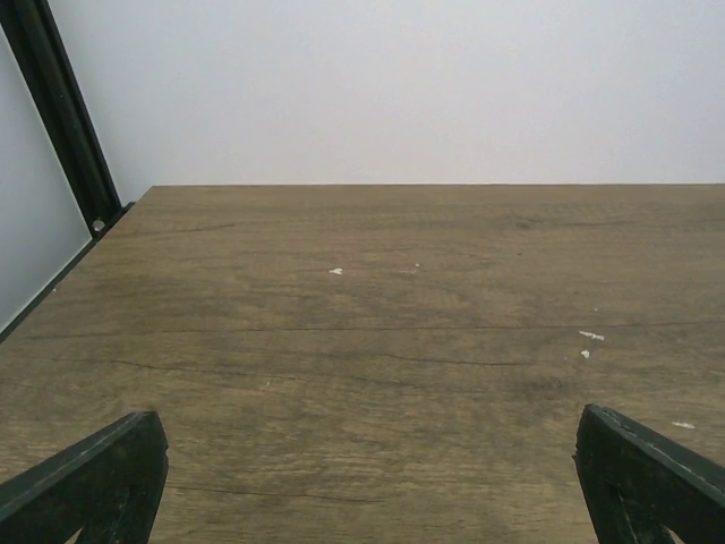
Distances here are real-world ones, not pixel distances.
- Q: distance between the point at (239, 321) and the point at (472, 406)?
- around 16.0 centimeters
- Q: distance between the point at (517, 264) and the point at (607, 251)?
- around 8.3 centimeters
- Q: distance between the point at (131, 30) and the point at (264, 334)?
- around 31.6 centimeters
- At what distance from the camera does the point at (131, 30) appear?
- around 39.5 centimeters
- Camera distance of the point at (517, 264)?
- around 35.1 centimeters
